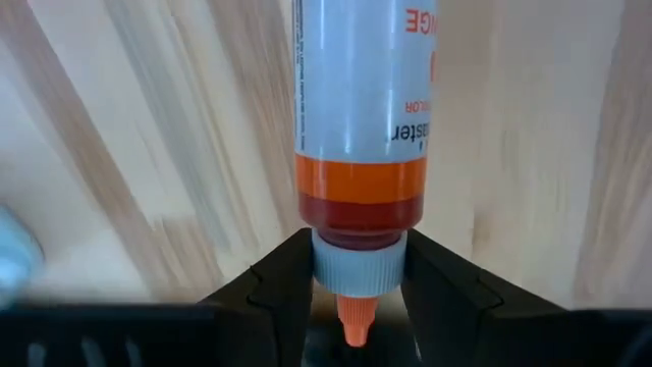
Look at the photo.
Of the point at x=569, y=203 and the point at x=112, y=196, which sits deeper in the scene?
The point at x=112, y=196.

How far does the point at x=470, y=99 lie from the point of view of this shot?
Around 5.9 in.

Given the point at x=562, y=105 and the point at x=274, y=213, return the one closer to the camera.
The point at x=562, y=105.

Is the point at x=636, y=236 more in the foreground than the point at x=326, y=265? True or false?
False.

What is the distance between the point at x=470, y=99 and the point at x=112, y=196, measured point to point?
Around 9.2 in.

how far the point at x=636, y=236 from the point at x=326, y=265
Around 7.3 in.

